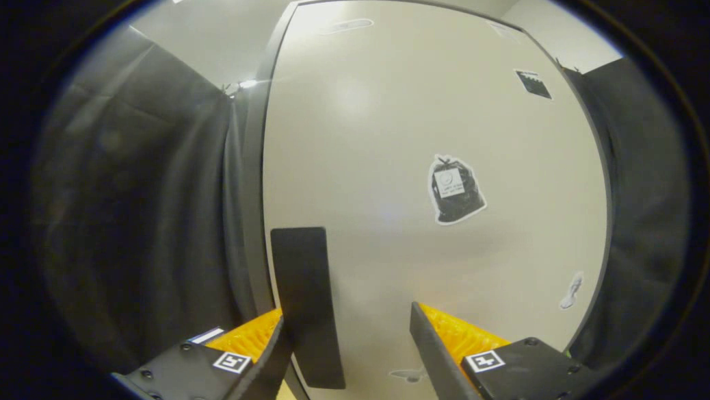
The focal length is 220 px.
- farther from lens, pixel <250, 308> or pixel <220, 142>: pixel <220, 142>
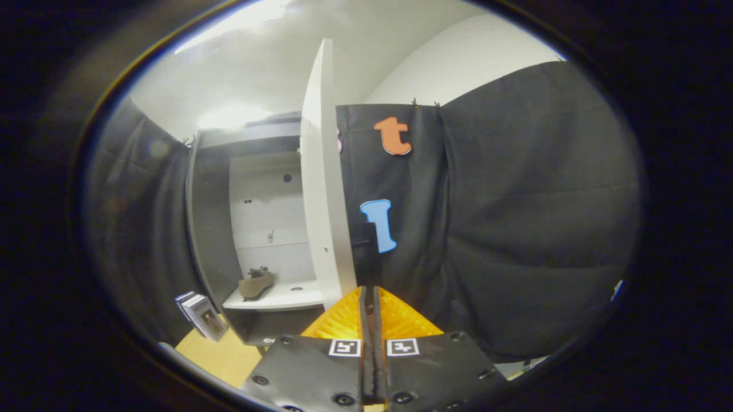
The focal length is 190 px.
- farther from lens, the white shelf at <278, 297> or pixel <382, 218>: pixel <382, 218>
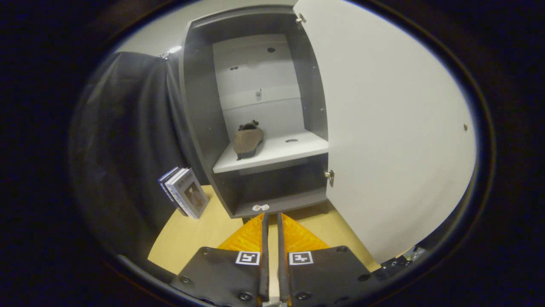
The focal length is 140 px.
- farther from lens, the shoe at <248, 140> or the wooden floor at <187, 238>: the wooden floor
